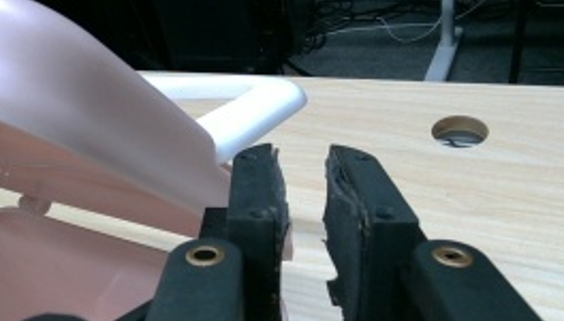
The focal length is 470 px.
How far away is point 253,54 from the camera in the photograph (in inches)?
65.40

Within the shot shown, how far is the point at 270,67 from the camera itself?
1.729 metres

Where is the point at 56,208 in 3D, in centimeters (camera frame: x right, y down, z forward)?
(-23.6, 5.0, 47.2)

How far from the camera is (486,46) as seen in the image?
67.38 inches

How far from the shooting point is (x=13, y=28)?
0.284 ft

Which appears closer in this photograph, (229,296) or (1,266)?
(229,296)

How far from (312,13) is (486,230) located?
1.964 metres

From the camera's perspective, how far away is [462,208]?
37.5cm

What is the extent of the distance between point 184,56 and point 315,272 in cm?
151.3

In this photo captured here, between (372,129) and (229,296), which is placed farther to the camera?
(372,129)

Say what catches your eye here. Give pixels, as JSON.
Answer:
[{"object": "handle", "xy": [246, 108]}]

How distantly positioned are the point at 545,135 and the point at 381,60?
140.8cm

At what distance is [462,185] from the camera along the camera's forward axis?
1.291ft

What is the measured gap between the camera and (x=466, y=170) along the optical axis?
0.405 metres

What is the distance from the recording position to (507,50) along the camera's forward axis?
1.660m

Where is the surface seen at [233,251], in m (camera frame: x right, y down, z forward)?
(-0.007, 0.014, 0.069)

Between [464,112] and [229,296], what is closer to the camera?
[229,296]

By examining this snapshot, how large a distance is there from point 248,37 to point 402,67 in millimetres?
570
